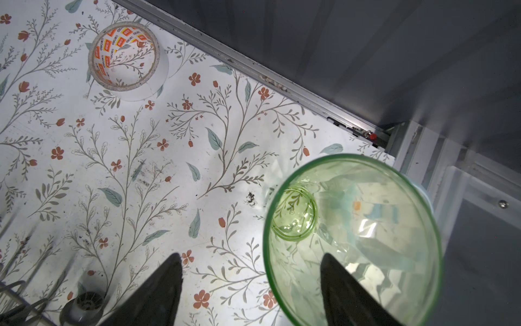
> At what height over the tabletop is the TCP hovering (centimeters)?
12.8
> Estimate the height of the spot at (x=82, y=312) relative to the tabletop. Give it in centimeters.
3.0
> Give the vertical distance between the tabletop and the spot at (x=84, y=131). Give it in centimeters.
0.0
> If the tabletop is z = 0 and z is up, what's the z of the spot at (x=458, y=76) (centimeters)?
7.7
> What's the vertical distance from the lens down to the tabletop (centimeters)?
22.9
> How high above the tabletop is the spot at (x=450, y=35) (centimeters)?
10.2
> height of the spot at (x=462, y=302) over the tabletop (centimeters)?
0.0
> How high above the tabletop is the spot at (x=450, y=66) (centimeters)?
8.2
